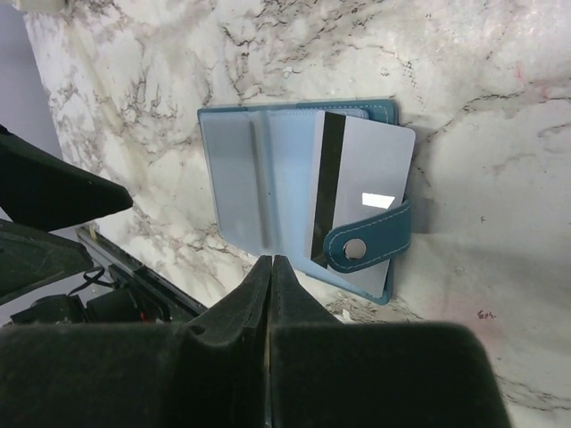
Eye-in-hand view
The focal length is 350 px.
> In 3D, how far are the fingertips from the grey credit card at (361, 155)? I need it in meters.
0.064 meters
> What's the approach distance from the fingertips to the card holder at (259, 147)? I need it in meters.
0.088 meters
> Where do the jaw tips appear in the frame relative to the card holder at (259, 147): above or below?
Below
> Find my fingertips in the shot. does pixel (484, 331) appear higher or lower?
Lower
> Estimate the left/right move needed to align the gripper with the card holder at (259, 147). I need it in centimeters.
Left: 1.1 centimeters
